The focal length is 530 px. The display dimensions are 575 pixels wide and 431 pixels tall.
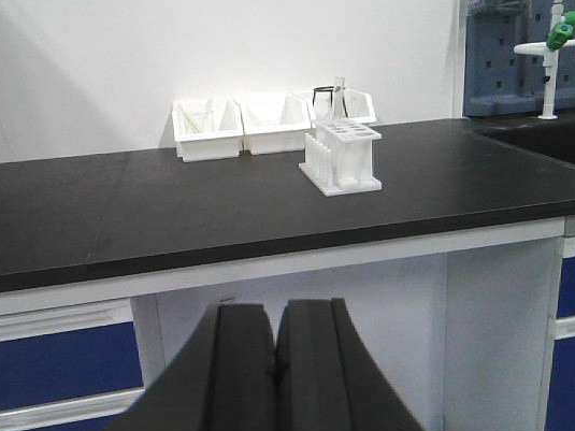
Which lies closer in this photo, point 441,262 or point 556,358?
point 556,358

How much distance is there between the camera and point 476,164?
3.352 ft

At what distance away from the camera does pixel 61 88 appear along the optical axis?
4.290 feet

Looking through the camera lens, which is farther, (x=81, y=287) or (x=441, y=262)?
(x=441, y=262)

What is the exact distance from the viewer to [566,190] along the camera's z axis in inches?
33.14

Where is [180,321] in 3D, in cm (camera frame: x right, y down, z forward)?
(-23.5, 23.3, 116.0)

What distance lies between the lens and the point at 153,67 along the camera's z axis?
1334 mm

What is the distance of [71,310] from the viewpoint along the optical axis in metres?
0.726

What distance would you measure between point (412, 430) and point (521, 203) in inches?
31.28

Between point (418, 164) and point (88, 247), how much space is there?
2.088ft

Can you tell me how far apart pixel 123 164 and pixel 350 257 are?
0.680m

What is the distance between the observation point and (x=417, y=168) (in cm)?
102.4

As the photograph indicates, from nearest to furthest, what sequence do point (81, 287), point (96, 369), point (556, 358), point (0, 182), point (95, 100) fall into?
point (81, 287) → point (96, 369) → point (556, 358) → point (0, 182) → point (95, 100)

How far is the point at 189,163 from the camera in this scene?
1.189 m

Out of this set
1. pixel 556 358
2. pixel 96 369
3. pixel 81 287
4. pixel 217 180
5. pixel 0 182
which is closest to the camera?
pixel 81 287

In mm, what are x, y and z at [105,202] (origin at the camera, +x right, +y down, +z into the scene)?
(-324, -23, 938)

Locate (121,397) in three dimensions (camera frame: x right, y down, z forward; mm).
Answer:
(-244, 267, 782)

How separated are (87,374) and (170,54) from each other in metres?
0.855

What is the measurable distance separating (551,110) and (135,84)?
107.4 centimetres

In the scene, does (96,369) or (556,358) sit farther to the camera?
(556,358)

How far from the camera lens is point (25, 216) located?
89.2 cm

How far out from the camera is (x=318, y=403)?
0.083 meters

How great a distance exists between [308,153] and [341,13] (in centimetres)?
53.4
